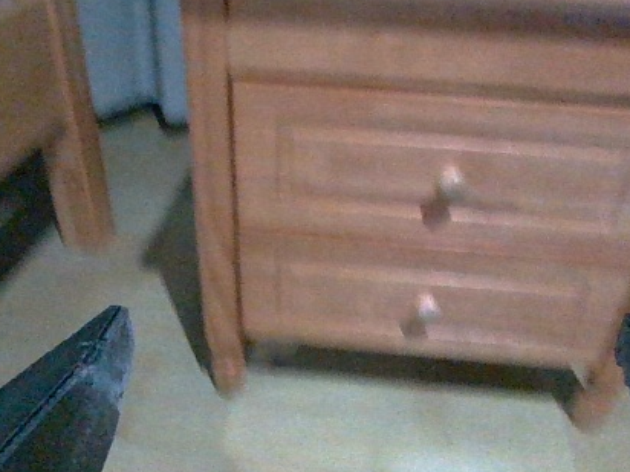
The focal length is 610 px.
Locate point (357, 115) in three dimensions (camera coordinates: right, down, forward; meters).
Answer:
(0.033, -0.096, 0.480)

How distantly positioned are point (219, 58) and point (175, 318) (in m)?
0.428

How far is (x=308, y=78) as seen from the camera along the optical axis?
466 mm

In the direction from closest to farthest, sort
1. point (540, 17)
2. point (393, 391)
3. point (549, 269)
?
point (540, 17), point (549, 269), point (393, 391)

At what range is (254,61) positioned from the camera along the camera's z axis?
46.4 cm

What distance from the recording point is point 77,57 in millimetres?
748

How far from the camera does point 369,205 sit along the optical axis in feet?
1.736

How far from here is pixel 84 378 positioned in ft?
0.277

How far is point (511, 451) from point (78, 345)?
647mm

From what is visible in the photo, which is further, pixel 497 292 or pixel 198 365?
pixel 198 365

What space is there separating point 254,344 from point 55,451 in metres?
0.674

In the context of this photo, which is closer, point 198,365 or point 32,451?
point 32,451

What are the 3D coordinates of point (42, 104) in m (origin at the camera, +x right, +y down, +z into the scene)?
(-0.317, -0.153, 0.700)

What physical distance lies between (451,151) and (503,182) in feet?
0.172

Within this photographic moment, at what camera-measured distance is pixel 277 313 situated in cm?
63.4

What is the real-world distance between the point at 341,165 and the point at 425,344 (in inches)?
9.07

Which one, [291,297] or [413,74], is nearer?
[413,74]

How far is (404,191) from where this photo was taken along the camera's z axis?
1.694ft

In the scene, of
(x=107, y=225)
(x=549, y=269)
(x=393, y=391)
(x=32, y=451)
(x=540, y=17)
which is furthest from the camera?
(x=107, y=225)

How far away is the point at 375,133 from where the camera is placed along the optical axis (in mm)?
488

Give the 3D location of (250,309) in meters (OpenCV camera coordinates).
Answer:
(-0.067, 0.075, 0.634)

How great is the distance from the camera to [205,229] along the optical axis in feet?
1.823

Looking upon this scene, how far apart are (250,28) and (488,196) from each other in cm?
23.7
